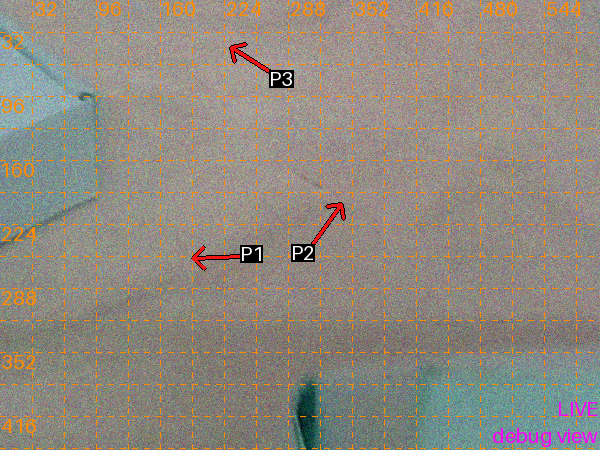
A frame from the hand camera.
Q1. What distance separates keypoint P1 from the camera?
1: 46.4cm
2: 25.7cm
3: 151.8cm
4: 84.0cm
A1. 2

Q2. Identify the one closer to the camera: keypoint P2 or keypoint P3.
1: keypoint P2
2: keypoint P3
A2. 1

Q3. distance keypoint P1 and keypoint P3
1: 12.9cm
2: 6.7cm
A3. 1

